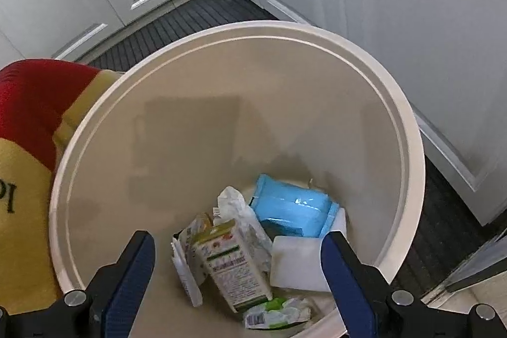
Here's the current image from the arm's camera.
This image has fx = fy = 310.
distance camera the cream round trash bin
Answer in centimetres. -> About 15.4 centimeters.
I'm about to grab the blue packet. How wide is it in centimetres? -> About 6.3 centimeters.
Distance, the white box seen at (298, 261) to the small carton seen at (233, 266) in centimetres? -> About 7.5 centimeters.
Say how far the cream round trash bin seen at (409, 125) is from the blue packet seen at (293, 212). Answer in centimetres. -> About 22.8 centimeters.
